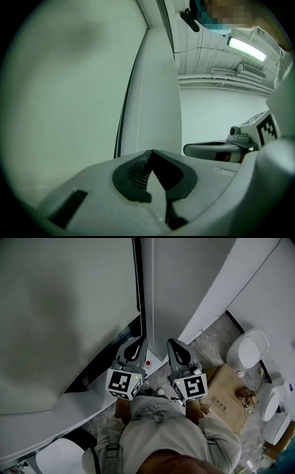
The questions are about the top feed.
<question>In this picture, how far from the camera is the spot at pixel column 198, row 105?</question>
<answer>153.7cm, roughly.</answer>
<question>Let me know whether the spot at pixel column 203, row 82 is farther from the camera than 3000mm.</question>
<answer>No</answer>
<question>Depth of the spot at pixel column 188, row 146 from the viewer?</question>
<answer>11.3cm from the camera.</answer>
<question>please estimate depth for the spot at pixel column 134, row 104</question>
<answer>Somewhere near 28.6cm.</answer>
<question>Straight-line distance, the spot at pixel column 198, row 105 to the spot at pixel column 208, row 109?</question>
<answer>I get 27.9cm.</answer>
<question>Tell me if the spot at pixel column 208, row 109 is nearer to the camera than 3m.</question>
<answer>Yes</answer>
